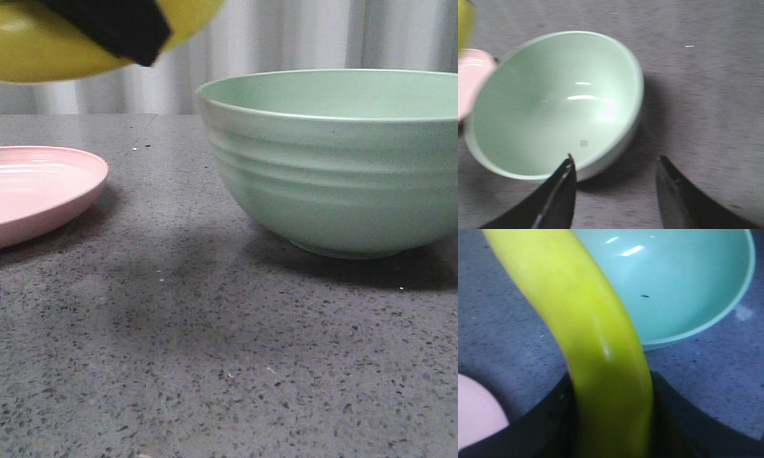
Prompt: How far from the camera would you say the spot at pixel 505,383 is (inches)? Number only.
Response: 9.6

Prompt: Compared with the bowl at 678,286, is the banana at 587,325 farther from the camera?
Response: No.

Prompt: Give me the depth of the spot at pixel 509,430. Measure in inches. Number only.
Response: 2.7

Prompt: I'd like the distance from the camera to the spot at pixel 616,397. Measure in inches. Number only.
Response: 3.5

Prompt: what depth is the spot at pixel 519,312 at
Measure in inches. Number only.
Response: 11.0

